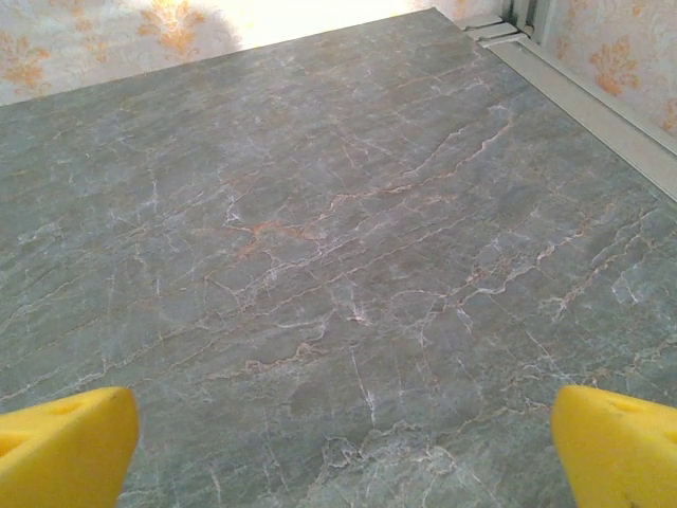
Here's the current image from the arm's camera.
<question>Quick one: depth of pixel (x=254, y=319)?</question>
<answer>About 19.2 cm.</answer>
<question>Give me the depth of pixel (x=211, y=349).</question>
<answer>About 18.4 cm.</answer>
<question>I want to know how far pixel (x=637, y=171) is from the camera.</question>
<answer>About 22.6 cm.</answer>
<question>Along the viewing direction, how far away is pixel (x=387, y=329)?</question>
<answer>About 18.0 cm.</answer>
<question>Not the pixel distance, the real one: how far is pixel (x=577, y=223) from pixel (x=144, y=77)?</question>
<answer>About 39.3 cm.</answer>
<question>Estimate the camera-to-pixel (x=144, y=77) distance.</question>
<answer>About 39.5 cm.</answer>
